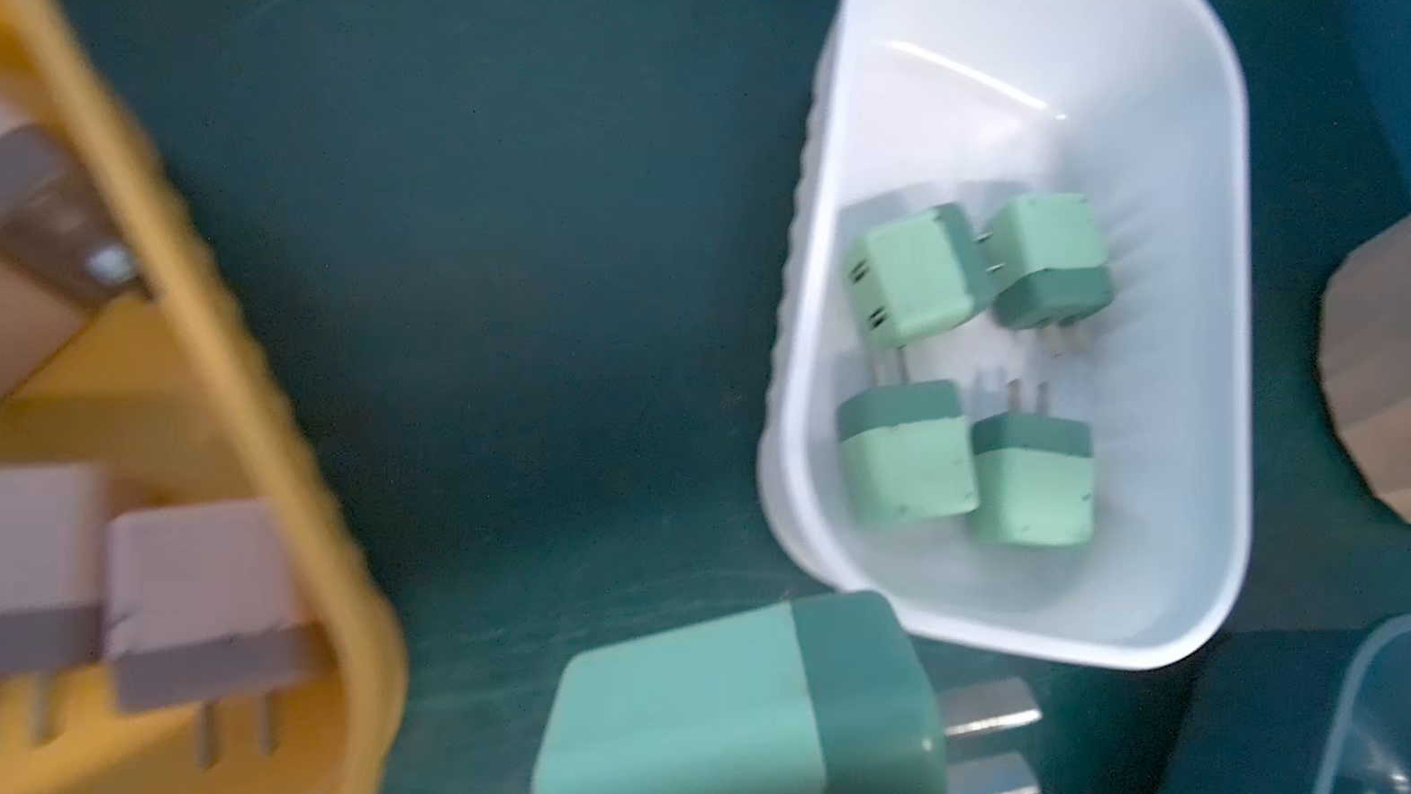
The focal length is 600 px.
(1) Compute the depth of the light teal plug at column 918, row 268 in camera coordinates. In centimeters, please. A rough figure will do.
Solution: 22cm
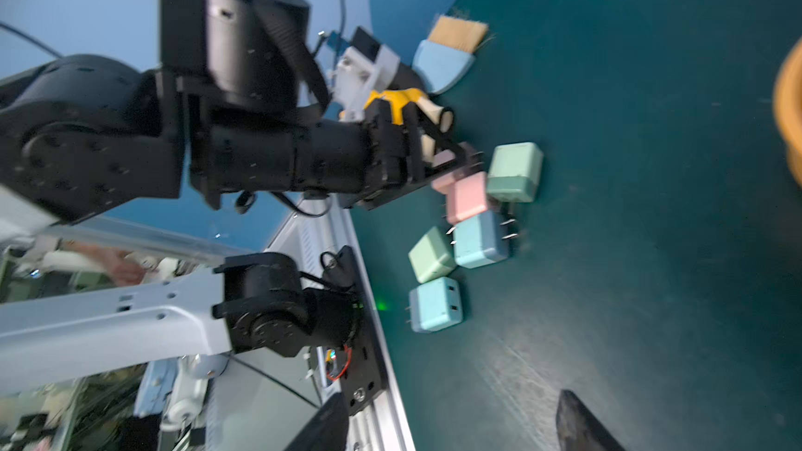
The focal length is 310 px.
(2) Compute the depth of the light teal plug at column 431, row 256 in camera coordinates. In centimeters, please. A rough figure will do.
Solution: 31cm
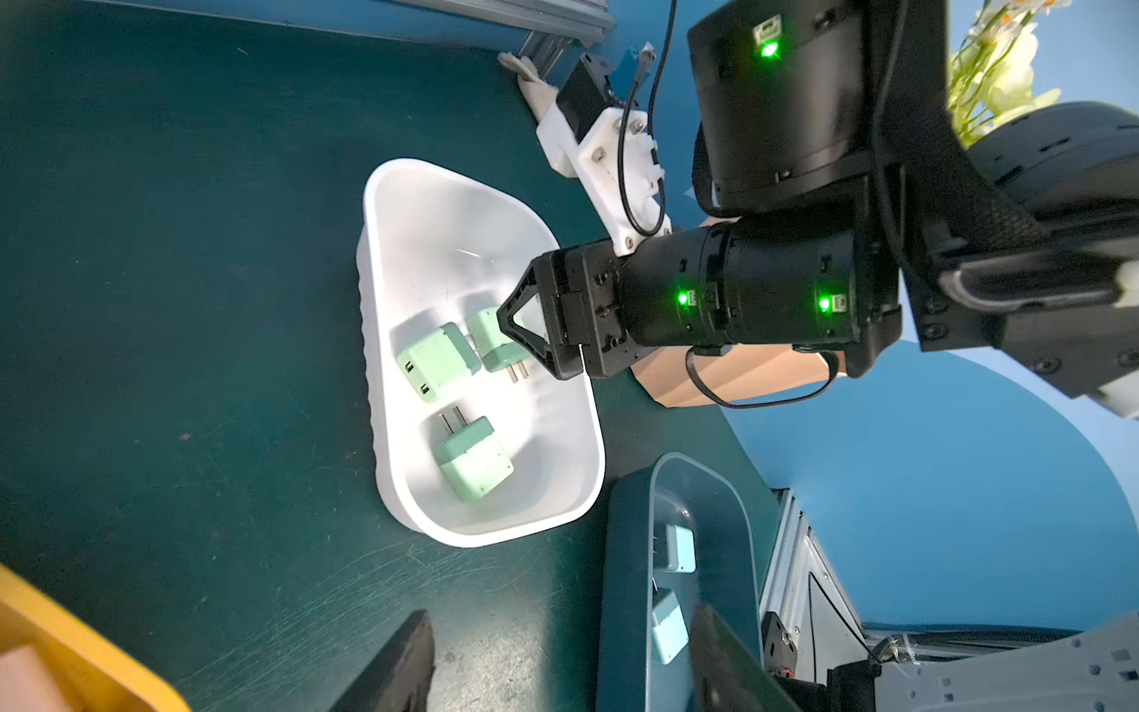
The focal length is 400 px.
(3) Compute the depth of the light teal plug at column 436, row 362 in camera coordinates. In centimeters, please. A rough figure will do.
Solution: 28cm
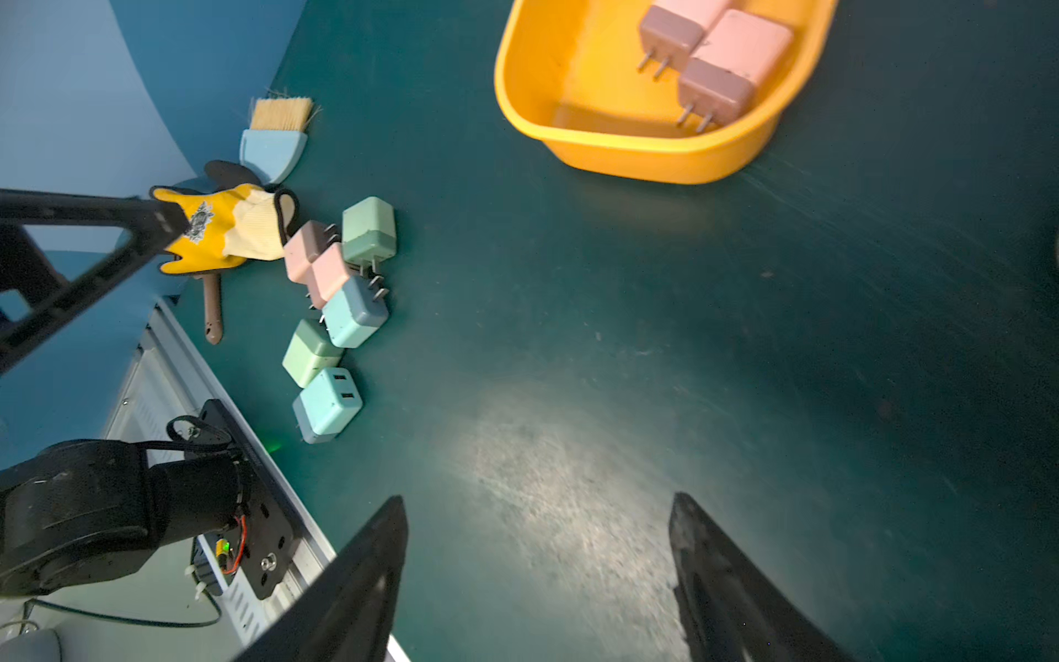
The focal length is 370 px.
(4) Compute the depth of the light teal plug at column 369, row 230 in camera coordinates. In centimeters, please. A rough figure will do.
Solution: 31cm
